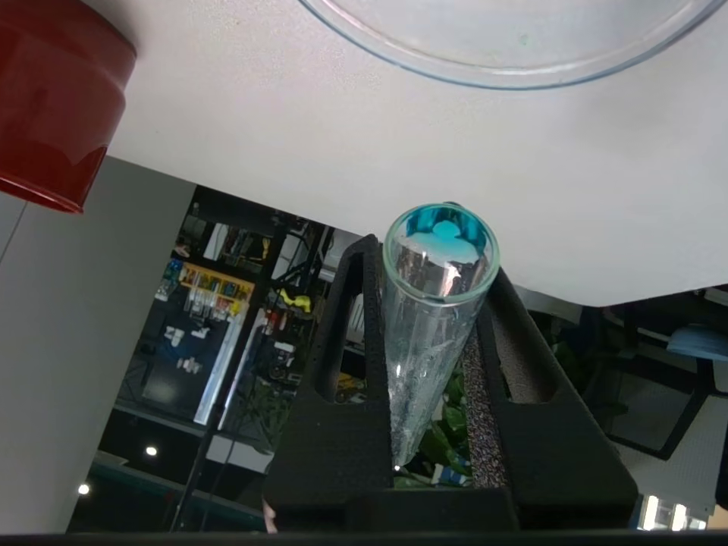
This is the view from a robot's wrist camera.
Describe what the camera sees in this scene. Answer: A black gripper holds a clear glass tube with a blue tint near its rim, next to a white tabletop. A round clear glass dish and a glossy red container are on the table. The view is tilted, with cluttered shelves, green plants and some dark furniture in the background.
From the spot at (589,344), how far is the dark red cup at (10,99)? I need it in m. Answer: 2.24 m.
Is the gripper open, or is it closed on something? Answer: Closed on a clear glass tube
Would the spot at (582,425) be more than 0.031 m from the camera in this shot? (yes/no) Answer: Yes.
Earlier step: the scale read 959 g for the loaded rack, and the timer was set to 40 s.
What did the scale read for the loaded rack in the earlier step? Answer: 959 g
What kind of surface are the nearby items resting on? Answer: They are on a plain white tabletop in an indoor room.
